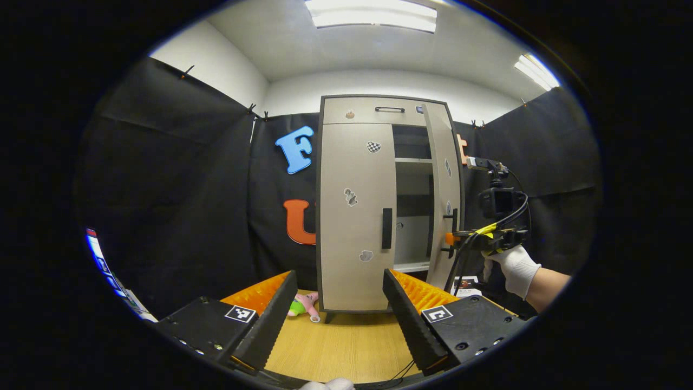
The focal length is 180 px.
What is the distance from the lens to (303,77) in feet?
4.772

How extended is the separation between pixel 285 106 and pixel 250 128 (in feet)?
2.241

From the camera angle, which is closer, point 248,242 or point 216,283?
point 216,283

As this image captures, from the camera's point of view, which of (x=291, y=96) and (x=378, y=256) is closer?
(x=378, y=256)

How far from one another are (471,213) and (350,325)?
1019mm

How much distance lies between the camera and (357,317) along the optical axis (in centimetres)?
63.9

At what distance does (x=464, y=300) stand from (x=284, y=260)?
3.572 ft

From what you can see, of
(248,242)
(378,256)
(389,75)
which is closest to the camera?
(378,256)

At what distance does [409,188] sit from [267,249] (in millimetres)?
931

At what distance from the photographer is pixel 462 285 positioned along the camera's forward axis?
0.619 meters

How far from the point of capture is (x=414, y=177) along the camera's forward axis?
829 mm

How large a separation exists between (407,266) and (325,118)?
2.319ft

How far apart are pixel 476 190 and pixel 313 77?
1955 millimetres

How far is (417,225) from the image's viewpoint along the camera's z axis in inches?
32.33

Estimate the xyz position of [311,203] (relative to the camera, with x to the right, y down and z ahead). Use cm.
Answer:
(-18.7, 4.0, 100.0)

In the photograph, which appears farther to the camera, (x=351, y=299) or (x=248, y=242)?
(x=248, y=242)

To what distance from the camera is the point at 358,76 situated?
1.390m

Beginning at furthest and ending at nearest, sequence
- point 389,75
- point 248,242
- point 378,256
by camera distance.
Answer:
point 389,75 → point 248,242 → point 378,256

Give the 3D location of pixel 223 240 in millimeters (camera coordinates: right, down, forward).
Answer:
(-652, 264, 750)

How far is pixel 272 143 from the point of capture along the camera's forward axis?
104.2cm

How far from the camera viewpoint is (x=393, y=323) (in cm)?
56.8

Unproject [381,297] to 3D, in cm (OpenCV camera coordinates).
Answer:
(14.2, 42.3, 54.2)

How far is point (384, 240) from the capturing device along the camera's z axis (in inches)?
20.35
